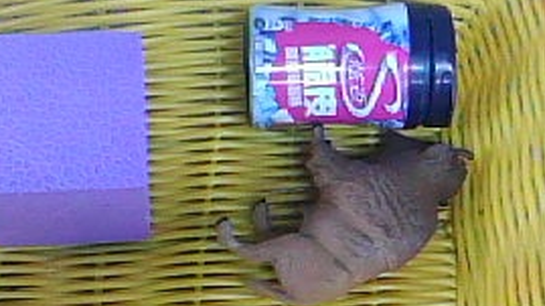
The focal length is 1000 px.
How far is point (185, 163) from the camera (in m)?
0.402
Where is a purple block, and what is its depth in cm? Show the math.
Position in the image: (57, 126)
Endpoints: (53, 36), (59, 244)
Apparent size = √((59 - 53)² + (244 - 36)²) = 208 px
Physical size ≈ 7.6 cm
Depth = focal length · physical size / apparent size = 1000 · 7.6 / 208 = 36.5 cm
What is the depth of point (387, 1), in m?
0.404
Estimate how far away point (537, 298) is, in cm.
34.3
